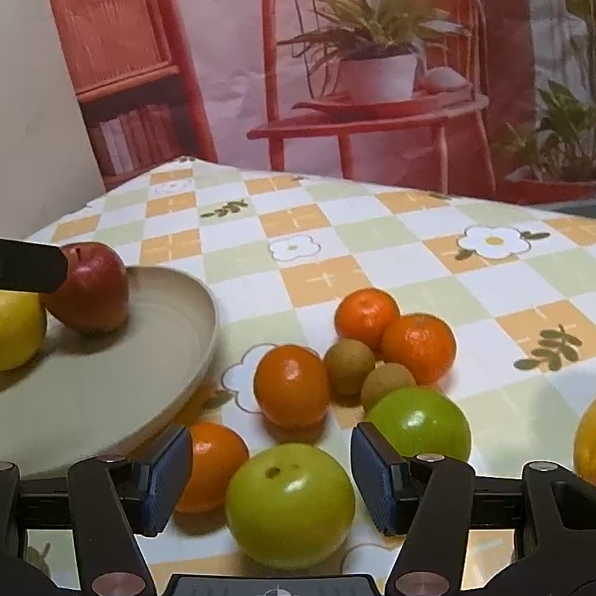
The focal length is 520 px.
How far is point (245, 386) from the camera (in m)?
0.282
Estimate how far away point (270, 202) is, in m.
0.499
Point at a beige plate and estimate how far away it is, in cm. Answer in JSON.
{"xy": [89, 396], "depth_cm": 29.0}
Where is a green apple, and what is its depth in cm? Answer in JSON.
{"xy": [289, 499], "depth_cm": 16.7}
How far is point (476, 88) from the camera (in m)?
0.859
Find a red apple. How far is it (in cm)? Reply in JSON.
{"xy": [89, 302], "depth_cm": 31.3}
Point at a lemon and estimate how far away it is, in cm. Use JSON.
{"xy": [5, 324], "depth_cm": 30.0}
